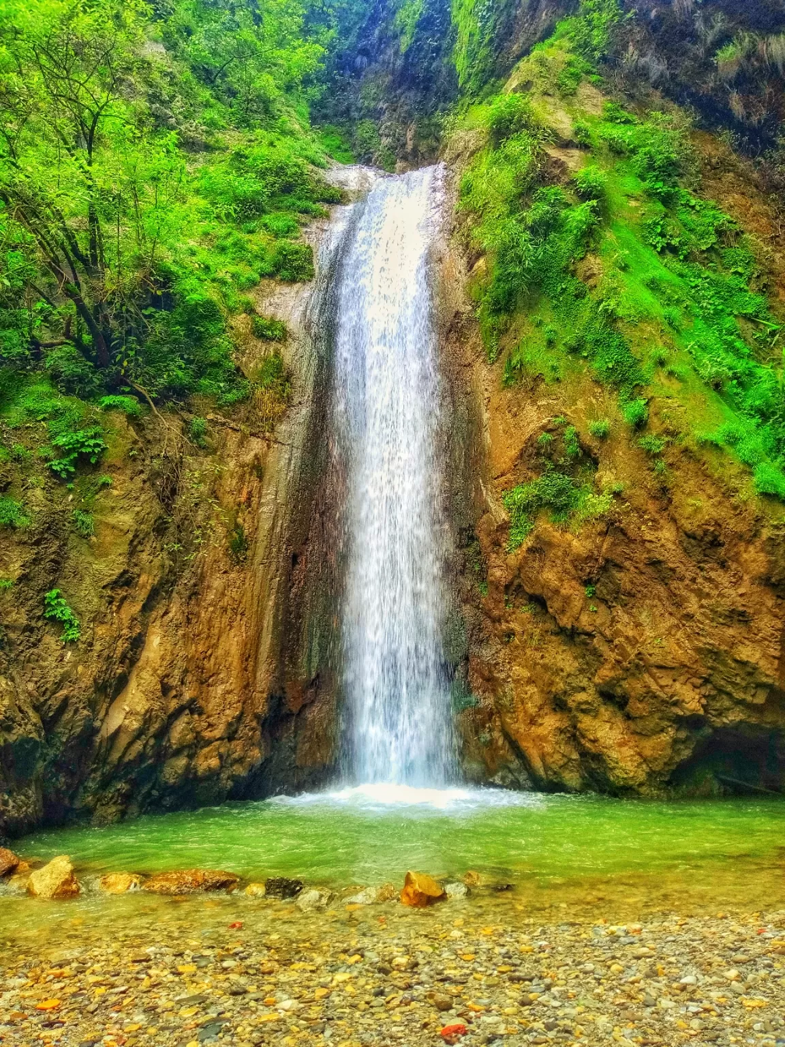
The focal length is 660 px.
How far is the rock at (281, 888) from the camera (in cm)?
675.4
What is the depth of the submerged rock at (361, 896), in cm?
642.6
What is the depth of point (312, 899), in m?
6.379
